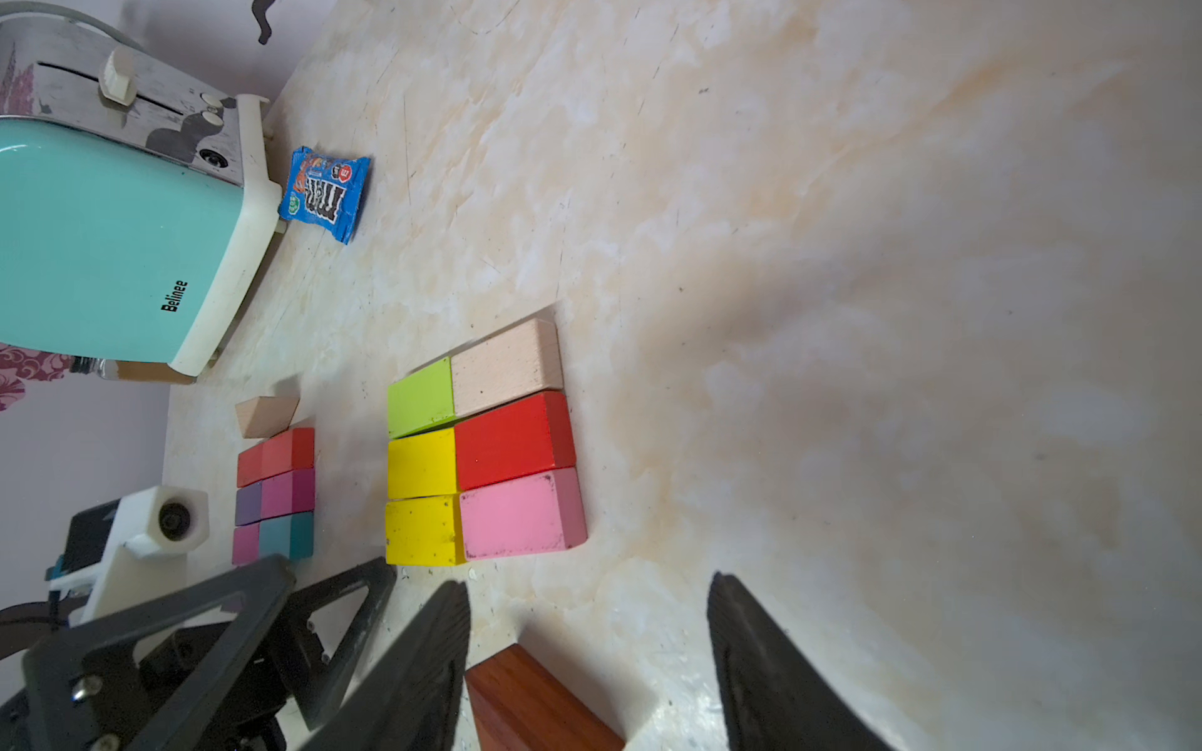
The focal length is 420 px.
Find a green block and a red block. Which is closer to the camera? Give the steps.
Green block: at (419, 395), depth ≈ 23.3 cm
Red block: at (515, 442), depth ≈ 18.6 cm
Compare the depths: 18.6 < 23.3
Closer to the camera: red block
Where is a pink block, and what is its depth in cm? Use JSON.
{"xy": [523, 514], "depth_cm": 17.7}
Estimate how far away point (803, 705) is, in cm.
6.0
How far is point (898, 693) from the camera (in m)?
0.112
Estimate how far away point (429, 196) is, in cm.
27.7
